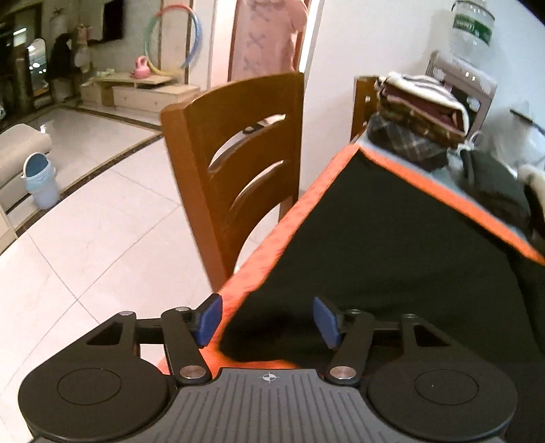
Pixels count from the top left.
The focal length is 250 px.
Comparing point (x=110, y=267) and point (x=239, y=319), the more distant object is point (x=110, y=267).
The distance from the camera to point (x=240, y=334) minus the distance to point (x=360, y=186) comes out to -19 cm.
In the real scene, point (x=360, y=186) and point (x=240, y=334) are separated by 29 cm, point to point.
